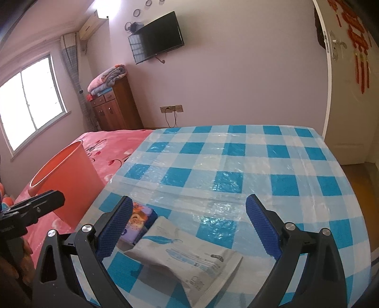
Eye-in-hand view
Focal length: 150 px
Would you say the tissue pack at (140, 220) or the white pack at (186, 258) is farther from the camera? The tissue pack is the farther one.
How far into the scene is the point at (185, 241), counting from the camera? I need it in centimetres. 17.9 centimetres.
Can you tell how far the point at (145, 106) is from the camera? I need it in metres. About 1.931 metres from the camera.
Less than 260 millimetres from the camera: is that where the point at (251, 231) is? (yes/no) Yes
